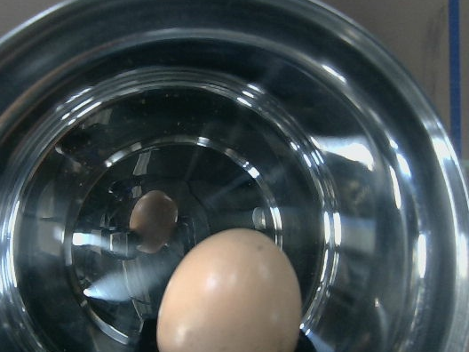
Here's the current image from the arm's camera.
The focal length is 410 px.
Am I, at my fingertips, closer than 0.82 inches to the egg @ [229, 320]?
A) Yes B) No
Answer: B)
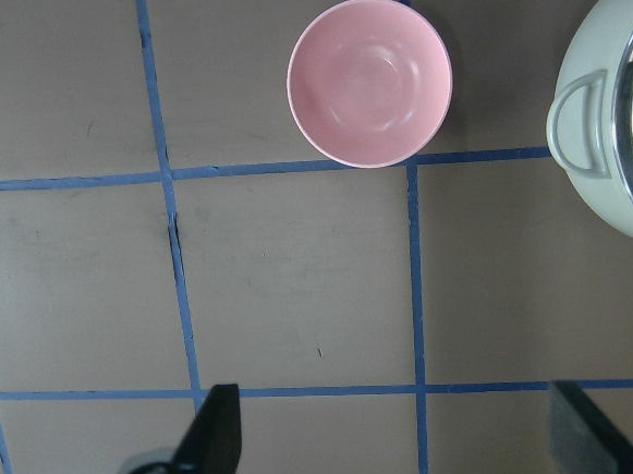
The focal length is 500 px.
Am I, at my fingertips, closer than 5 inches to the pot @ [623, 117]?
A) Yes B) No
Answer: B)
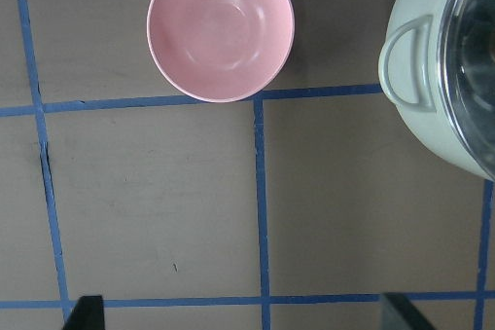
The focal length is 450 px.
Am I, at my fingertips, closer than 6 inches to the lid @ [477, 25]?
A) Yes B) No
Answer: B)
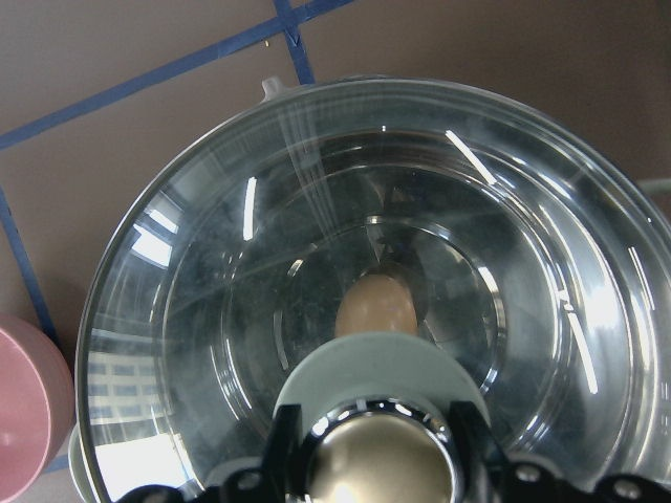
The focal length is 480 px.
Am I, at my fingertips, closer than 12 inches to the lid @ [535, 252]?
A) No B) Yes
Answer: B)
